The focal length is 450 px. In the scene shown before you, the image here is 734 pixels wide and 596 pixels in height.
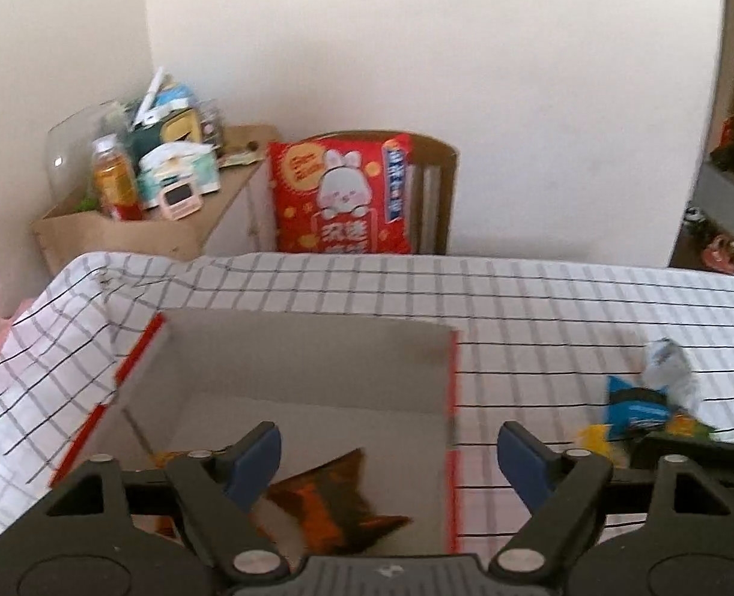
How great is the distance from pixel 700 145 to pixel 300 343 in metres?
1.346

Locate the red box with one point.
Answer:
(446,402)

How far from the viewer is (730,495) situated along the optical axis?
0.202ft

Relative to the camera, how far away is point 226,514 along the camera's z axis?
0.071m

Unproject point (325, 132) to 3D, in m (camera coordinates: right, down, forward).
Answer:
(-0.113, -0.437, 1.131)

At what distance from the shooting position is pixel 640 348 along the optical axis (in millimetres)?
472

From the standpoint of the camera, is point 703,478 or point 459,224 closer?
point 703,478

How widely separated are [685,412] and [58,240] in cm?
91.7

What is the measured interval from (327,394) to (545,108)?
39.48 inches

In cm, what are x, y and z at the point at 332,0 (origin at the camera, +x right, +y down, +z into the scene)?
(-9.4, -73.0, 92.7)

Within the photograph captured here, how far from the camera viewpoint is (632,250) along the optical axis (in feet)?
4.151

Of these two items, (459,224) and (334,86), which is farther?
(459,224)

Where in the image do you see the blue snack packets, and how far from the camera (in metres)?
(644,403), 0.358 metres

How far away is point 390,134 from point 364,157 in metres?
0.115

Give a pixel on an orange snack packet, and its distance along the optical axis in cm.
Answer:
(335, 493), 29.3 cm

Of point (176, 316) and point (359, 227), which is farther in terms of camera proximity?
point (359, 227)

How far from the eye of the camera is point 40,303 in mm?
515

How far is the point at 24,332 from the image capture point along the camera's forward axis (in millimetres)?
484

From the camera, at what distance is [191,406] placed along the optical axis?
42.7cm

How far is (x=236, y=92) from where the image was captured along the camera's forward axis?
1.070 m
